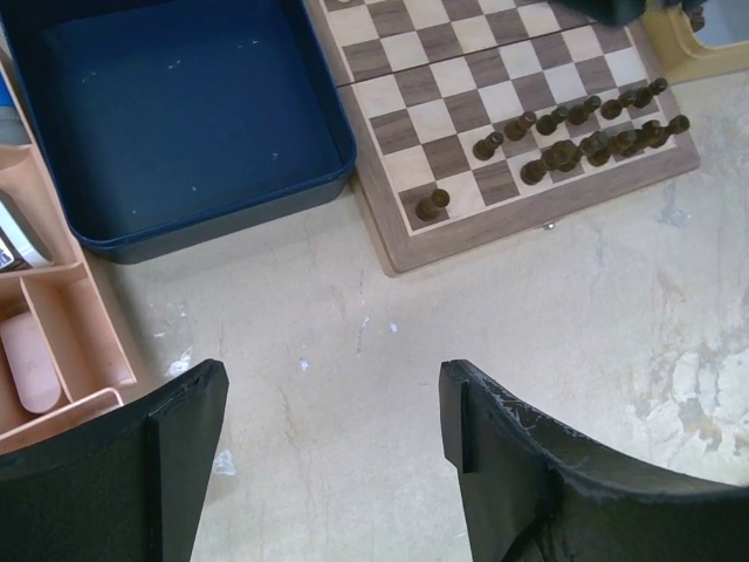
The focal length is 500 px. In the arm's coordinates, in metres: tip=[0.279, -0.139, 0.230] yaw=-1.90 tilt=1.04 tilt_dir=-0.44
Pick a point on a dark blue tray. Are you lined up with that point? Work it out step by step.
Dark blue tray: at (198, 141)
Where the gripper would land if lowered straight down: (297, 380)
Gap right in the image ≈ -0.076 m
Gap up in the image ≈ 0.171 m
Image right, in the arm's axes = (cos(yaw), sin(yaw)) = (cos(-1.90), sin(-1.90)) = (-0.323, -0.946)
Image up, in the arm's axes = (-sin(yaw), cos(yaw)) = (0.946, -0.323)
Move = gap right × image right + gap up × image up = -0.076 × (-0.323, -0.946) + 0.171 × (0.946, -0.323) = (0.186, 0.017) m
Target = tip + move = (0.279, -0.139) + (0.186, 0.017) = (0.465, -0.122) m
Length of the move = √(0.186² + 0.017²) = 0.187 m
Lined up (within 0.02 m)? 0.187 ≥ 0.02, so no
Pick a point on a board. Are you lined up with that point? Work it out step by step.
Board: at (432, 100)
Where the gripper would land if lowered straight down: (297, 380)
Gap right in the image ≈ 0.094 m
Gap up in the image ≈ 0.208 m
Image right, in the arm's axes = (cos(yaw), sin(yaw)) = (cos(-1.90), sin(-1.90)) = (-0.323, -0.946)
Image up, in the arm's axes = (-sin(yaw), cos(yaw)) = (0.946, -0.323)
Move = gap right × image right + gap up × image up = 0.094 × (-0.323, -0.946) + 0.208 × (0.946, -0.323) = (0.166, -0.156) m
Target = tip + move = (0.279, -0.139) + (0.166, -0.156) = (0.445, -0.295) m
Length of the move = √(0.166² + (-0.156)²) = 0.228 m
Lined up (within 0.02 m)? 0.228 ≥ 0.02, so no
